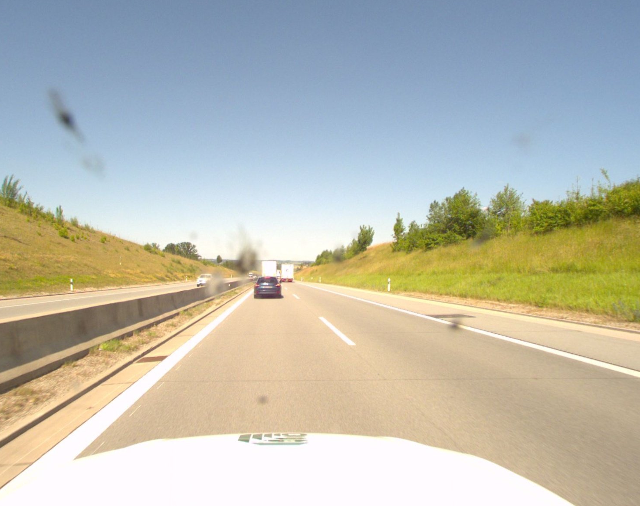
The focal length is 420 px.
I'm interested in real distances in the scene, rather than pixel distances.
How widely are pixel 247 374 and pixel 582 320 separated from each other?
40.3ft

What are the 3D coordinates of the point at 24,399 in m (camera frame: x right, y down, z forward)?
(-3.59, 1.76, 4.63)

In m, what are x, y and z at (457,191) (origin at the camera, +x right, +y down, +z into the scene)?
(15.17, -6.76, 50.69)

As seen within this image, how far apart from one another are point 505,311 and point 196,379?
1539 cm

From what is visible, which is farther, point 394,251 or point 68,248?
point 394,251

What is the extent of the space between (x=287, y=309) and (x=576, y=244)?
49.4ft

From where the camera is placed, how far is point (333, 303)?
2178cm

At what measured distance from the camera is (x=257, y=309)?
18583 mm

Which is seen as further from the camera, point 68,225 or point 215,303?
point 68,225

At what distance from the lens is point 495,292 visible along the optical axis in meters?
22.1

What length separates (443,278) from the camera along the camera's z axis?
105 ft

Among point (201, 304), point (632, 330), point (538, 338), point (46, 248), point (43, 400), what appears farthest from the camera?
point (46, 248)

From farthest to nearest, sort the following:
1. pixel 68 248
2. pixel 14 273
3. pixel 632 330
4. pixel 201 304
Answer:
pixel 68 248 > pixel 14 273 > pixel 201 304 > pixel 632 330

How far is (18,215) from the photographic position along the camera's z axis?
58.6 metres

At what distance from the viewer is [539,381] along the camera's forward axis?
20.3 feet

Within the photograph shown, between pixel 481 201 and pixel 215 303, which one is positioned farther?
pixel 481 201

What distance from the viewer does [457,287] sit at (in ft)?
88.0

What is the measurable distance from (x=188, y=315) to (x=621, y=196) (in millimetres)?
24210

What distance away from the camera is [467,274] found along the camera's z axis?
29.4 m

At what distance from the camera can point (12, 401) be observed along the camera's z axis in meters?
4.47

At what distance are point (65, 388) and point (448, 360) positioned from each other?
6049 millimetres

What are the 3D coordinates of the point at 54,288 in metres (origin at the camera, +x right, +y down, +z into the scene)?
(-22.51, 2.95, 32.92)

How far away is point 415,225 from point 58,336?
6756cm
